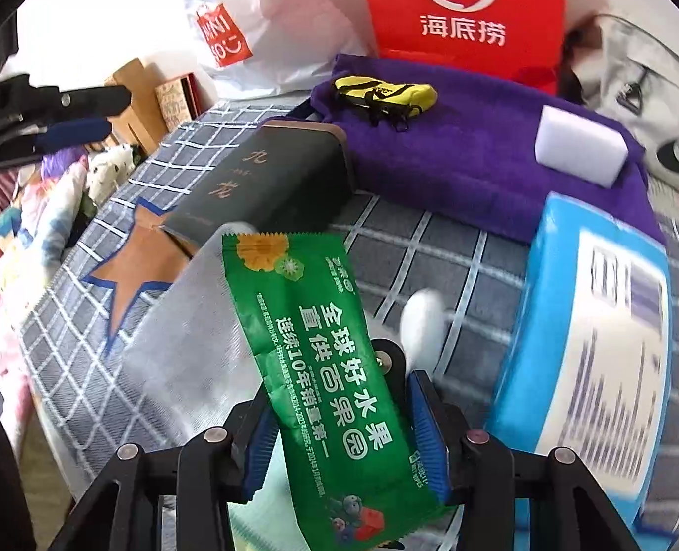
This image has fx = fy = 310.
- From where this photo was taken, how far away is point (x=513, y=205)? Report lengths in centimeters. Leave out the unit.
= 16.4
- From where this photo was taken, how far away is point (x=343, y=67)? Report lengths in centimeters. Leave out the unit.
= 30.9
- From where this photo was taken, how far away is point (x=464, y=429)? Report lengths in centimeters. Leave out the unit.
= 7.6
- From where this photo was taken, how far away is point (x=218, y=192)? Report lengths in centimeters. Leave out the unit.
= 17.6
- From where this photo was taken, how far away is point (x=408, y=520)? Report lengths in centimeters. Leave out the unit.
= 8.2
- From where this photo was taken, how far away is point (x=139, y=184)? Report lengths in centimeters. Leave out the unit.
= 34.0
